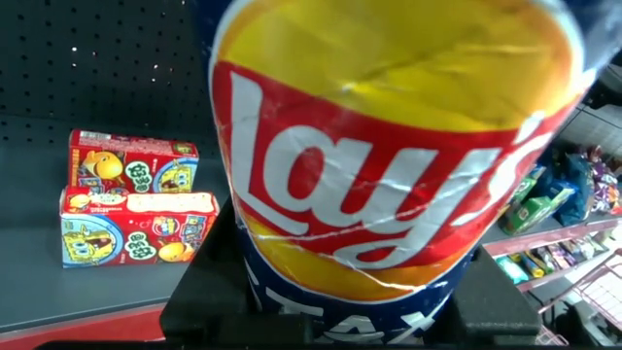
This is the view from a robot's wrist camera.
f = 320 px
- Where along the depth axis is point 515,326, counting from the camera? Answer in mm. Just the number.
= 71
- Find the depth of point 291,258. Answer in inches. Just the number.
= 2.5
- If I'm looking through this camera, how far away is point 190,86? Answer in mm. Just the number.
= 501
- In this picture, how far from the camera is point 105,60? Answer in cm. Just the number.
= 43.3
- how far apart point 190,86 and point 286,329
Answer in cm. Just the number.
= 49.6
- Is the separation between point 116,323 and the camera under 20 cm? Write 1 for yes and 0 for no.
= 0
